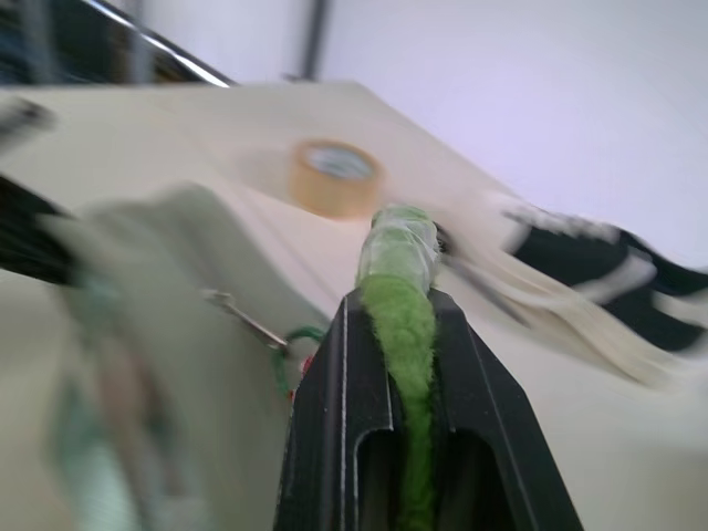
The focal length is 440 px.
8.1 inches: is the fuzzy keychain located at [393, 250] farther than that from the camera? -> no
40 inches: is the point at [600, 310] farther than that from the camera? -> no
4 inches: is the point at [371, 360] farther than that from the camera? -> no
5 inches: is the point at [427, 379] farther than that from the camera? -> no
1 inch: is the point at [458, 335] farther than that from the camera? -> yes
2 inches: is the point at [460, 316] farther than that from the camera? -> yes
